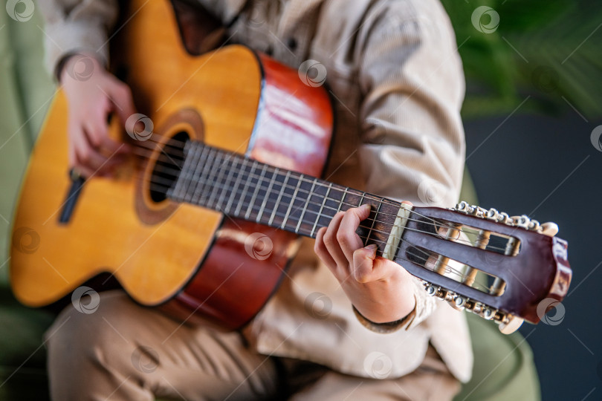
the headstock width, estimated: 7.8 centimeters
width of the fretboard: 5.9 centimeters
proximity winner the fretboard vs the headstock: the headstock
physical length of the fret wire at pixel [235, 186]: 6.0 centimeters
